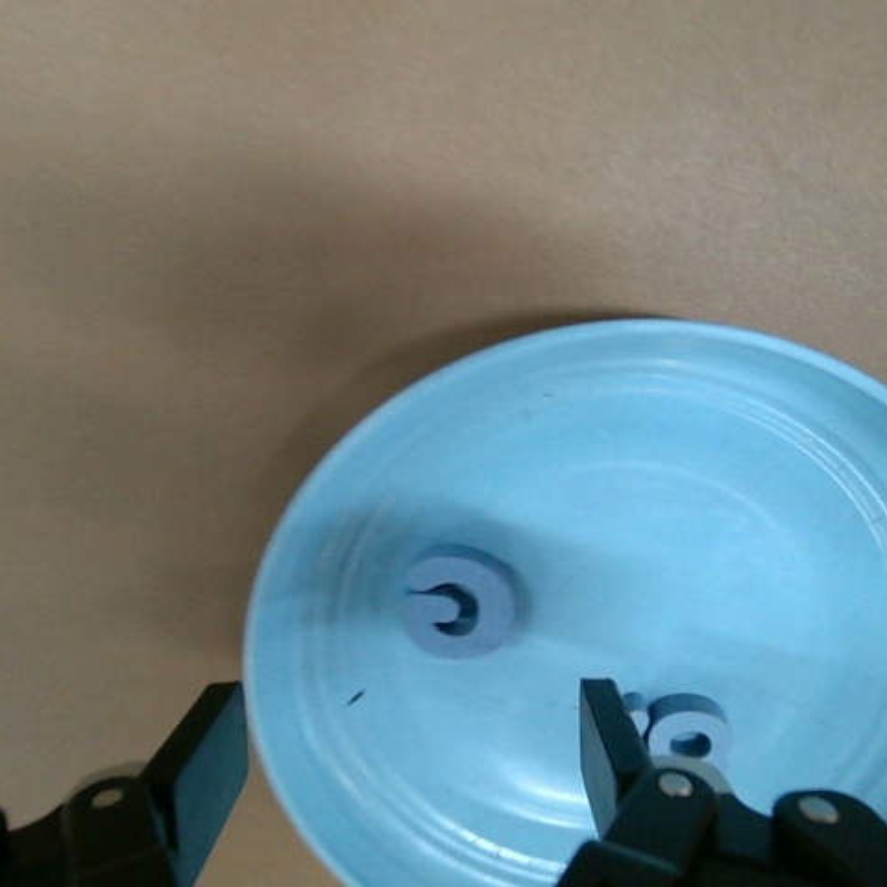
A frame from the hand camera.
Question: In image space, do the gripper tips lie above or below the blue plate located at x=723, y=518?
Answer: Below

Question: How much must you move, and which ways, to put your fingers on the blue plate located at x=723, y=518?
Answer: Right 8.0 cm / up 3.8 cm / forward 2.5 cm

